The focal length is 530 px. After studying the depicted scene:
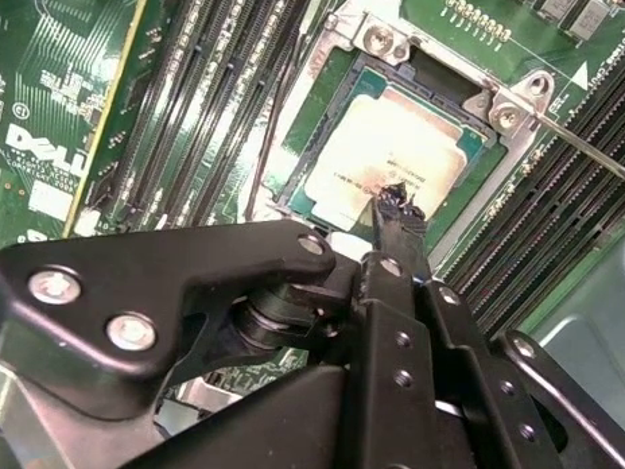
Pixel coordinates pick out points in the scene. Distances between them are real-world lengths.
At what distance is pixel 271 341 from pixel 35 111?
0.121 metres

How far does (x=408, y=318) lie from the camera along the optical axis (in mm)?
102

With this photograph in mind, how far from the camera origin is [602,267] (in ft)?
0.627

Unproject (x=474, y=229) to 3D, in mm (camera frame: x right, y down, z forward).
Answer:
(58, -2, 188)

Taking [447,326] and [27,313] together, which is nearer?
[27,313]

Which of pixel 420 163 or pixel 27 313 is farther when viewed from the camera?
pixel 420 163

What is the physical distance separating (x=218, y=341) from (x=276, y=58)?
0.304ft

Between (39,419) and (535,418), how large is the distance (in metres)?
0.075

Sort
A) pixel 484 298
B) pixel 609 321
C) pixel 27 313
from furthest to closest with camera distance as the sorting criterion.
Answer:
pixel 484 298 > pixel 609 321 > pixel 27 313

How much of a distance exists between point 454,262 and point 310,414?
13.1 cm

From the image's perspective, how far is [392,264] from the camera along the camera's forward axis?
5.20 inches

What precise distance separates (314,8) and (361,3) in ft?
0.044

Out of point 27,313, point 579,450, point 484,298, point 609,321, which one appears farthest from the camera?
point 484,298

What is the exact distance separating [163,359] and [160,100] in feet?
0.388

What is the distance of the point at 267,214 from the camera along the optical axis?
186mm

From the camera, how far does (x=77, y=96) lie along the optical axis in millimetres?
174

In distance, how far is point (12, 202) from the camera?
0.194 metres

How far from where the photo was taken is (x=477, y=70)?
0.518 feet

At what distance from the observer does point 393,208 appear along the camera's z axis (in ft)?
0.535

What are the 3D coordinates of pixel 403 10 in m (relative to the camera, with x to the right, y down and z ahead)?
(0.026, -0.065, 0.155)

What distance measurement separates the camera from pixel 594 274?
193 mm

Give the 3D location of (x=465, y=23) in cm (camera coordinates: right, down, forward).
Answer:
(4.5, -6.2, 15.5)

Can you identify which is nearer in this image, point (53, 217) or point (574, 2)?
point (574, 2)
